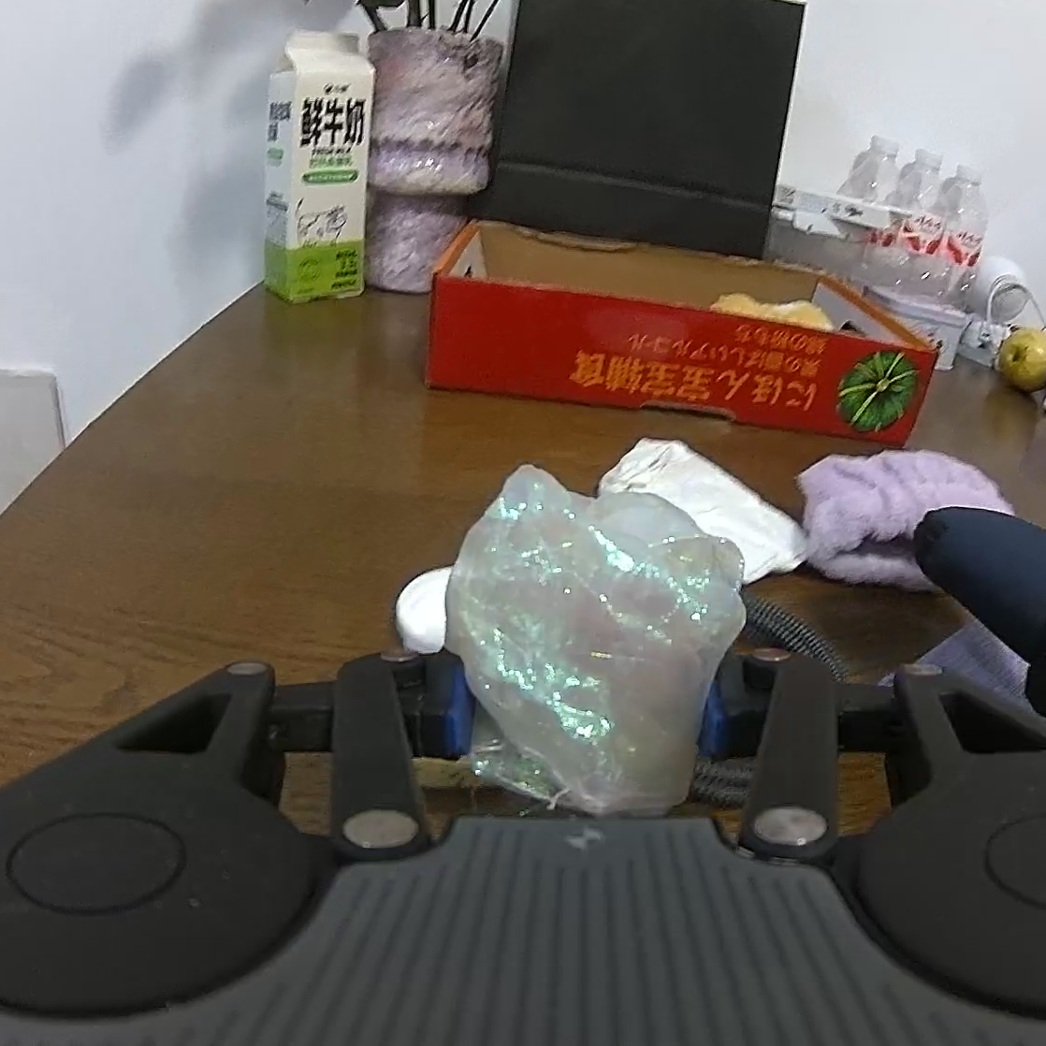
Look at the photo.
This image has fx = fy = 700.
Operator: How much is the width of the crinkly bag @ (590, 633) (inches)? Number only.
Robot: 1.9
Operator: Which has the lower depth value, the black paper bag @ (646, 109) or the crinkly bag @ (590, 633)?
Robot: crinkly bag
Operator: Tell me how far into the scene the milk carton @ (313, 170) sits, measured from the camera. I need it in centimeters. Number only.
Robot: 50.3
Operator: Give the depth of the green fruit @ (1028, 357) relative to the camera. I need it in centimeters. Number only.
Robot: 62.7
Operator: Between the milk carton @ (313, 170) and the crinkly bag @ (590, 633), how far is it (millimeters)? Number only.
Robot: 518
